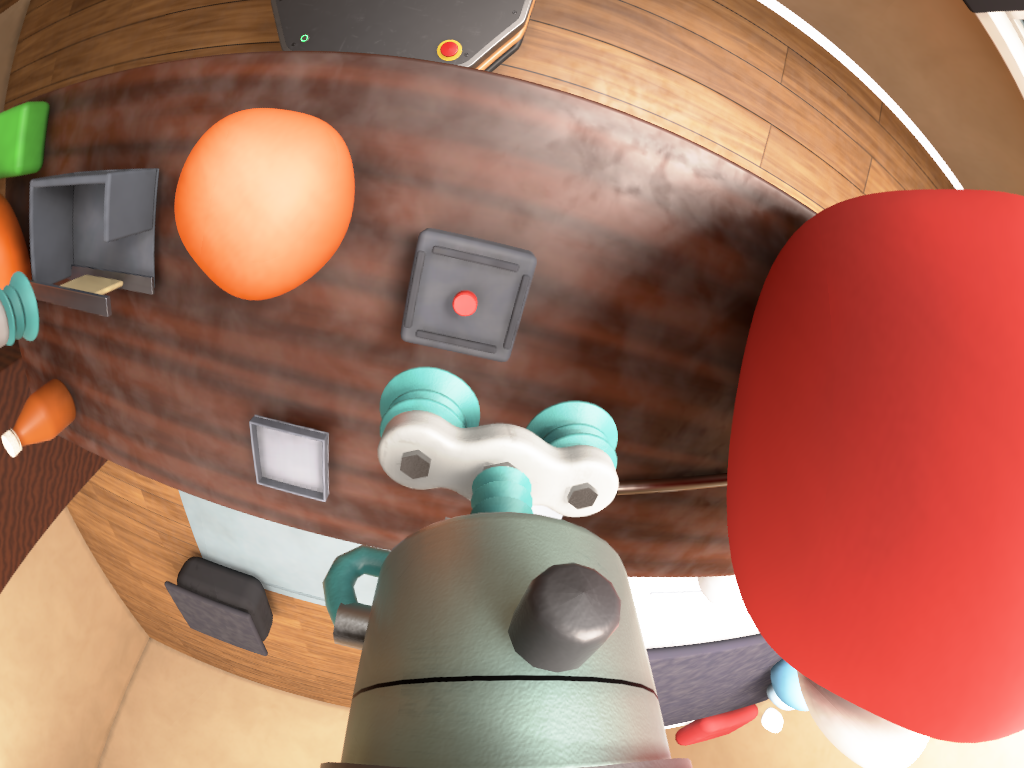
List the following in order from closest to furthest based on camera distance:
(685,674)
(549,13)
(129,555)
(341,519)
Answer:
(341,519) → (549,13) → (685,674) → (129,555)

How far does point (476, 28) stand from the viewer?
0.564 m

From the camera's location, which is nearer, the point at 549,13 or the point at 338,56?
the point at 338,56

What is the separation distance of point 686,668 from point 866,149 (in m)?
1.868

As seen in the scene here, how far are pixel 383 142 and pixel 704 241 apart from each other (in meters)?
0.280

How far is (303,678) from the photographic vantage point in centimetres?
222.6

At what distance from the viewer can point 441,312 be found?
0.303 m

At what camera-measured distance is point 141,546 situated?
1540mm

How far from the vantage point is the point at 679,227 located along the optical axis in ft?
1.023

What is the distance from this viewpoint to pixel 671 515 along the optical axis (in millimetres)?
468

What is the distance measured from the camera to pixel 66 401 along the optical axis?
32.5 cm

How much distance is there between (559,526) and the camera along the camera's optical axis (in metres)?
0.065

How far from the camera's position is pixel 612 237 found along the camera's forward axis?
12.39 inches

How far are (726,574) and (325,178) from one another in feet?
2.352

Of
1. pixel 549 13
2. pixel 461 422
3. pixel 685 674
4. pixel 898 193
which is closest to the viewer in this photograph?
pixel 461 422

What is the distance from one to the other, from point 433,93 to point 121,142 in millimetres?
334

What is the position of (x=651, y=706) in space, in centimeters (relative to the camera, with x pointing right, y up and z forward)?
(2.0, -4.6, 4.3)

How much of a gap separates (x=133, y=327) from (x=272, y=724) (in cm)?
369.9

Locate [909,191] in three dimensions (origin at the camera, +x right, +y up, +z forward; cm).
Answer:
(24.9, 12.1, 14.8)

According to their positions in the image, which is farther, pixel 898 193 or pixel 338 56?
pixel 338 56

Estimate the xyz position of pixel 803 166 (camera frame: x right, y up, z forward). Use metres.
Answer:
(0.901, 0.673, 0.912)

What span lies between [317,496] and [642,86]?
1.132 m

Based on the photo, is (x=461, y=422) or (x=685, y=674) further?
(x=685, y=674)
